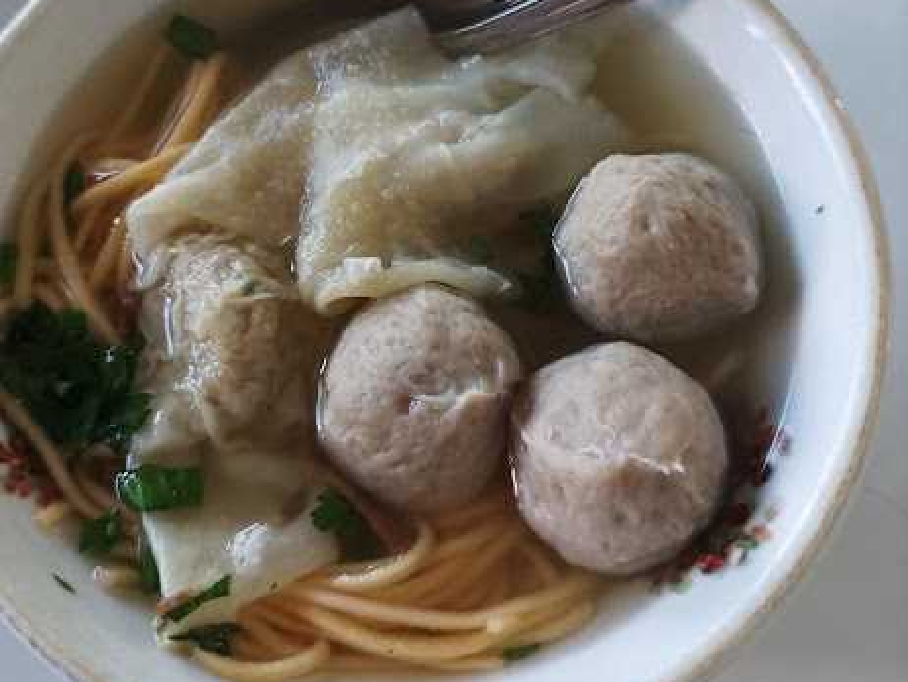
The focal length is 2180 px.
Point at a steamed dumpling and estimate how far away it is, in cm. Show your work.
Position in the image: (388, 160)
Endpoints: (128, 223), (604, 109)
Size in pixels = √((604 − 128)² + (223 − 109)²) = 489 px
Physical size ≈ 8.1 cm
Distance from the camera = focal length × physical size ÷ size in pixels = 2180 × 8.1 ÷ 489 = 36.1 cm
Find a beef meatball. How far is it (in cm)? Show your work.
Position in the image: (419, 399)
Endpoints: (401, 508), (437, 285)
Size in pixels = √((437 − 401)² + (508 − 285)²) = 226 px
Physical size ≈ 3.4 cm
Distance from the camera = focal length × physical size ÷ size in pixels = 2180 × 3.4 ÷ 226 = 32.8 cm
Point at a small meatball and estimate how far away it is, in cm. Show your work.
Position in the image: (616, 458)
Endpoints: (584, 350), (649, 567)
Size in pixels = √((649 − 584)² + (567 − 350)²) = 227 px
Physical size ≈ 3.4 cm
Distance from the camera = focal length × physical size ÷ size in pixels = 2180 × 3.4 ÷ 227 = 32.7 cm
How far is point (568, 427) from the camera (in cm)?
32.6
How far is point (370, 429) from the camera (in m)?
0.332
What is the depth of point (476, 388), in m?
0.331
